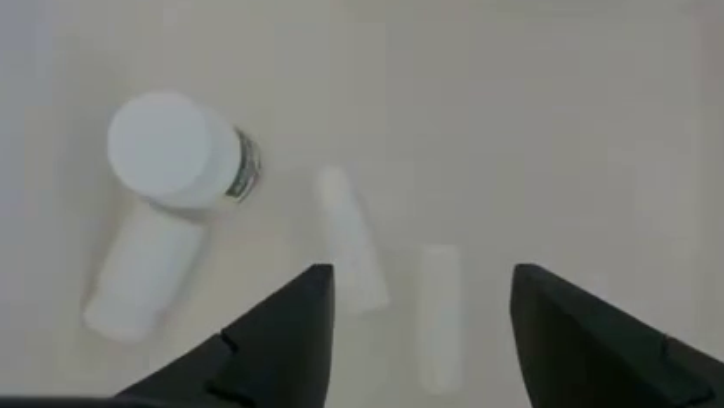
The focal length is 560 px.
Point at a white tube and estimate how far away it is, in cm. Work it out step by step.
Location: (158, 240)
Opposite edges: (107, 259), (178, 292)
Span in the image = √((178 − 107)² + (292 − 259)²) = 78 px
Real span ≈ 4.2 cm
Depth = focal length × real span / span in the image = 560 × 4.2 / 78 = 30.2 cm
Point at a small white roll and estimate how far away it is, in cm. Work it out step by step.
Location: (440, 309)
Opposite edges: (439, 245), (439, 393)
Span in the image = 393 − 245 = 148 px
Real span ≈ 8.0 cm
Depth = focal length × real span / span in the image = 560 × 8.0 / 148 = 30.3 cm
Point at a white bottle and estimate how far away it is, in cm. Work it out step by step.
Location: (186, 160)
Opposite edges: (159, 202), (205, 109)
Span in the image = √((205 − 159)² + (202 − 109)²) = 104 px
Real span ≈ 4.4 cm
Depth = focal length × real span / span in the image = 560 × 4.4 / 104 = 23.7 cm
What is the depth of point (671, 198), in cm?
32.0
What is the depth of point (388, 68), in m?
0.32
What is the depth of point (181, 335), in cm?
30.8
